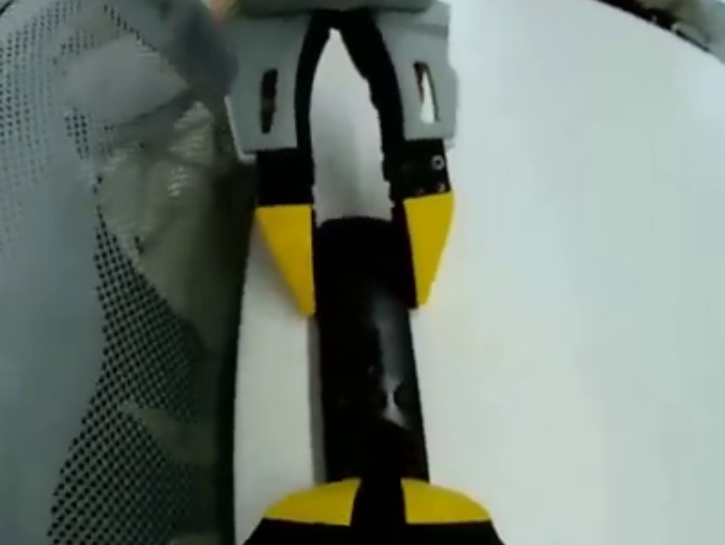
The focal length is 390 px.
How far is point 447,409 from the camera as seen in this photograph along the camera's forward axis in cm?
14.6

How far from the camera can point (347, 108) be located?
0.800 feet

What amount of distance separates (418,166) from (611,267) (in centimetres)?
13.0

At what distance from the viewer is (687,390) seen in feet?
0.478

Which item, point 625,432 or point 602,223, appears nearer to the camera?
point 625,432

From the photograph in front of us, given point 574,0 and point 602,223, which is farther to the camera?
point 574,0

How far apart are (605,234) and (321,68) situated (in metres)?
0.236

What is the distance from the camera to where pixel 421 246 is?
0.146 meters

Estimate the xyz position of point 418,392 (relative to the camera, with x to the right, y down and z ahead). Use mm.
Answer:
(21, 45, 137)

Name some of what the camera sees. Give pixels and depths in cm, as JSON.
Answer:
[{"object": "remote", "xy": [368, 370], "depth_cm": 13.6}]

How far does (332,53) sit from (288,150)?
204mm

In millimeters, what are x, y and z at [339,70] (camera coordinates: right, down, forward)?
(-19, -158, 272)

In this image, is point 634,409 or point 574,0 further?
point 574,0

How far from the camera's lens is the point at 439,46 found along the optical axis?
130 mm

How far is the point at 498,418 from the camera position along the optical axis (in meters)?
0.144

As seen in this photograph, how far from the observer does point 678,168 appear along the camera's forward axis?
9.50 inches

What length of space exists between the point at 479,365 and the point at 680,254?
6.84 inches

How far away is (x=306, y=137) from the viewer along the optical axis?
144mm
